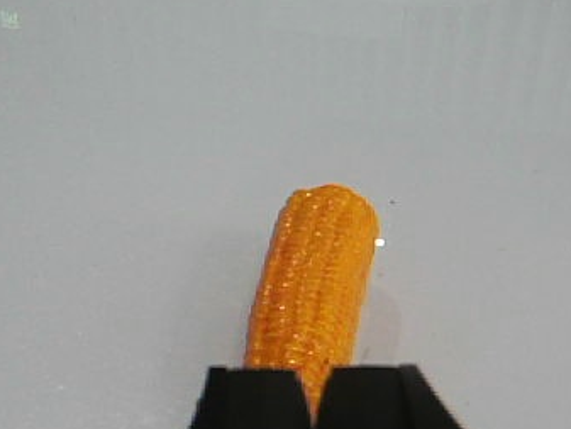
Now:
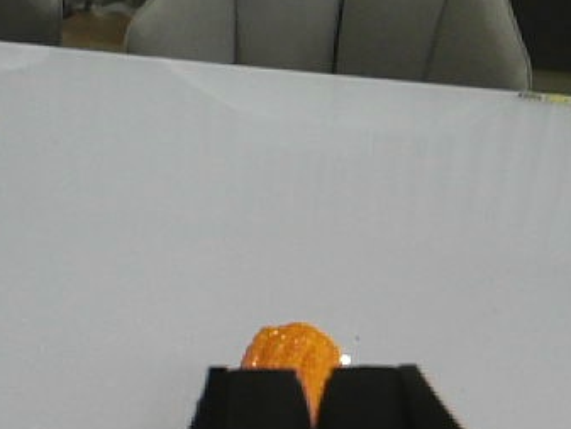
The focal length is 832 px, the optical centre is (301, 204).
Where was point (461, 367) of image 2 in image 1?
[492, 240]
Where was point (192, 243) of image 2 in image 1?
[217, 122]
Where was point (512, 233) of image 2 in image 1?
[547, 104]
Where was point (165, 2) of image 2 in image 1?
out of view
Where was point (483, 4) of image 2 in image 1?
out of view
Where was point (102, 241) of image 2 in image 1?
[127, 123]
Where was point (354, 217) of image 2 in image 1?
[383, 93]
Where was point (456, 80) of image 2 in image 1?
out of view
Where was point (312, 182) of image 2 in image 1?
[339, 57]
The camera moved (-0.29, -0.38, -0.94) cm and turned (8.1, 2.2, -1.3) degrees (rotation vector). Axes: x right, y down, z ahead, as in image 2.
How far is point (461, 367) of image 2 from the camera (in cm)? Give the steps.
Same point in image 1: (492, 240)
Lens distortion: small
Without the rotation = (492, 240) rotated by (-8.1, -2.2, 1.3) degrees = (459, 363)
Parallax in y = 363 - 367 = -4 px, too small to triangulate
Estimated depth ≈ 44.5 cm
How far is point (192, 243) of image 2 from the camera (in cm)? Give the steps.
Same point in image 1: (217, 122)
Lens distortion: small
Without the rotation = (217, 122) rotated by (-8.1, -2.2, 1.3) degrees = (185, 238)
Parallax in x = 185 - 192 = -7 px, too small to triangulate
Estimated depth ≈ 54.1 cm
